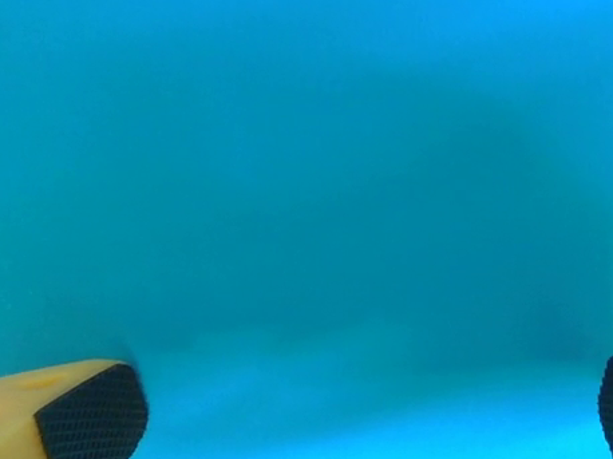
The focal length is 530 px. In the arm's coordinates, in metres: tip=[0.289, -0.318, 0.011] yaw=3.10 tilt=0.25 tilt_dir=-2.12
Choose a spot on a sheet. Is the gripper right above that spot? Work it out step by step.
Sheet: pixel (364, 126)
Where the gripper would land: (364, 375)
Error right in the picture: about 0.001 m
Error up in the picture: about 0.044 m
Picture right, in the arm's axes = (cos(yaw), sin(yaw)) = (cos(3.10), sin(3.10)) = (-0.999, 0.042)
Picture up, in the arm's axes = (-sin(yaw), cos(yaw)) = (-0.042, -0.999)
Move = error right * picture right + error up * picture up = 0.001 * (-0.999, 0.042) + 0.044 * (-0.042, -0.999) = (-0.003, -0.044) m
Goal = tip + move = (0.289, -0.318) + (-0.003, -0.044) = (0.286, -0.362) m
Length of the move = sqrt((-0.003)^2 + (-0.044)^2) = 0.044 m
Lined up (within 0.02 m)? 0.044 >= 0.02, so no
